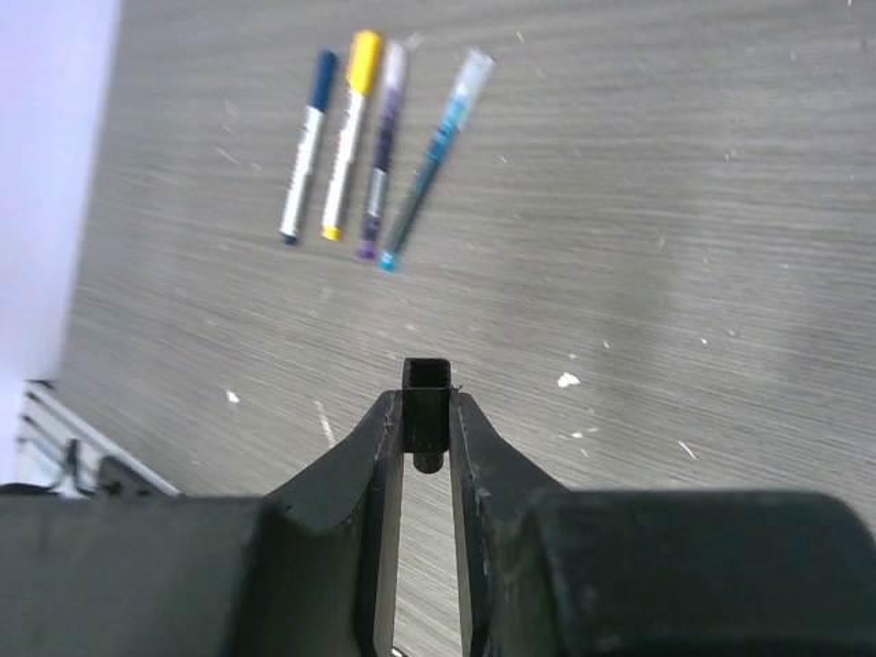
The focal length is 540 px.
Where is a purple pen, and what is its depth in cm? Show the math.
Location: (397, 55)
Endpoints: (368, 258), (398, 43)
Apparent size = sqrt((398 - 368)^2 + (258 - 43)^2) = 217 px
True size ≈ 14.4 cm
Depth = focal length * true size / apparent size = 540 * 14.4 / 217 = 35.8 cm
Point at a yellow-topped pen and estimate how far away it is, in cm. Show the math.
Location: (366, 41)
Endpoints: (326, 237), (369, 32)
Apparent size = sqrt((369 - 326)^2 + (237 - 32)^2) = 209 px
True size ≈ 14.0 cm
Depth = focal length * true size / apparent size = 540 * 14.0 / 209 = 36.2 cm
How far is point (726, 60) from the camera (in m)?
0.246
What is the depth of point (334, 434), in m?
0.368
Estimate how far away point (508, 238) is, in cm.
30.3
